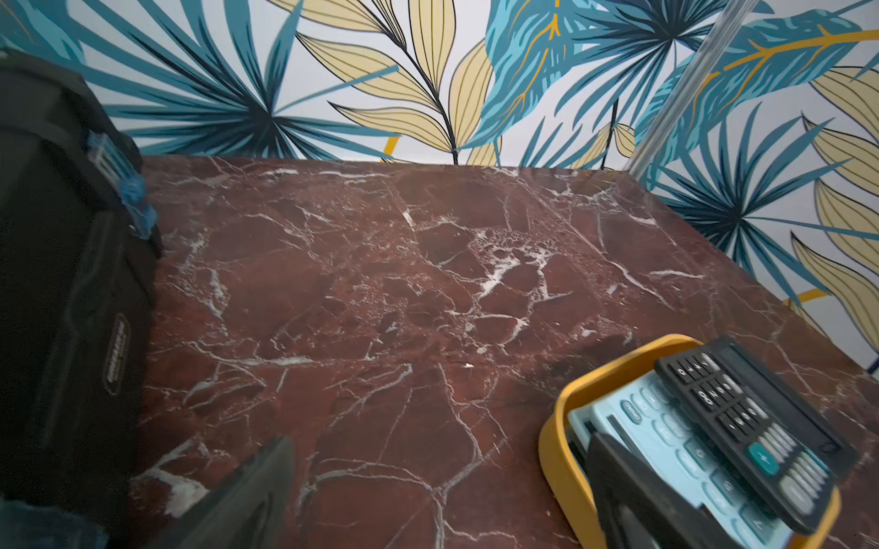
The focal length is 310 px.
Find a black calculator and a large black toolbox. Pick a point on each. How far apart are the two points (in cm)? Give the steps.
Black calculator: at (785, 450), depth ≈ 23.2 cm
Large black toolbox: at (78, 298), depth ≈ 18.5 cm
Gap in the image plane ≈ 49.3 cm
Depth gap = 23.2 - 18.5 = 4.7 cm
Straight-line distance = √(gap in the image plane² + depth gap²) = √(49.3² + 4.7²) = 49.5 cm
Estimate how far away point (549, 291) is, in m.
0.45
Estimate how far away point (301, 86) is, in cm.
49.2
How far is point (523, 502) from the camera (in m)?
0.26
